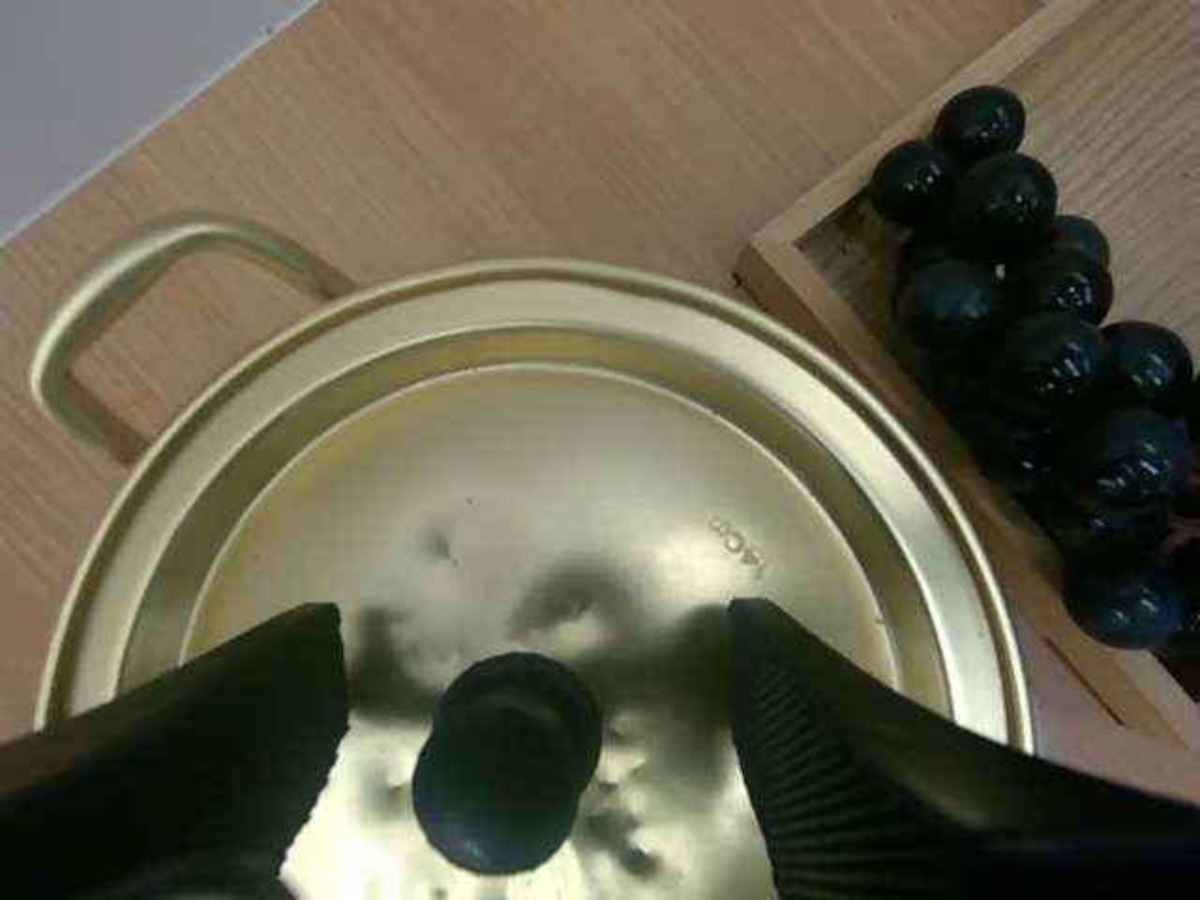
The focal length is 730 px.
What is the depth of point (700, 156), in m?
0.214
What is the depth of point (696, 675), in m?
0.127
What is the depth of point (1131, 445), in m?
0.130
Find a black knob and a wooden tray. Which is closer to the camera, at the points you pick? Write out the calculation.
Black knob: at (510, 754), depth ≈ 10.0 cm
Wooden tray: at (1101, 70), depth ≈ 20.2 cm
Depths: 10.0 < 20.2
Closer to the camera: black knob
